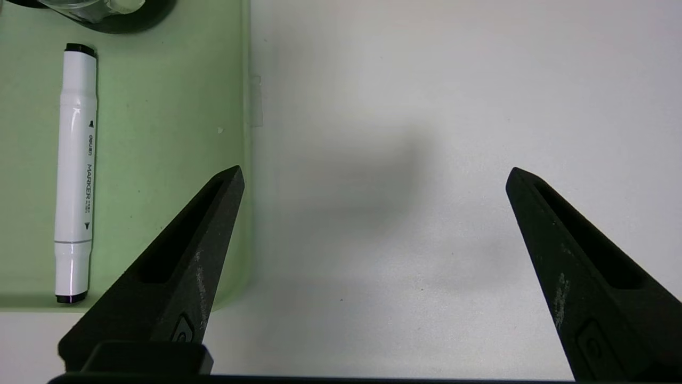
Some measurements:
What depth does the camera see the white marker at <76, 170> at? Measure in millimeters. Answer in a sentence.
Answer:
From where the picture was taken, the white marker at <76, 170> is about 200 mm away.
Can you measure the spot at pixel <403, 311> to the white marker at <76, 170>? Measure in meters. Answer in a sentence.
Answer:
The vector from the spot at pixel <403, 311> to the white marker at <76, 170> has a length of 0.208 m.
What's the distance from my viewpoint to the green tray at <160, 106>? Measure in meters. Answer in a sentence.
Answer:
The distance between the lens and the green tray at <160, 106> is 0.210 m.
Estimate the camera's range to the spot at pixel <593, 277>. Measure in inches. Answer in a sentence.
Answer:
From where the picture was taken, the spot at pixel <593, 277> is about 3.1 in away.
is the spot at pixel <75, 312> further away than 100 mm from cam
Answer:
yes
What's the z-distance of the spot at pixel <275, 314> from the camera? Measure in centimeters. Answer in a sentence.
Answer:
The z-distance from the camera to the spot at pixel <275, 314> is 21.0 cm.
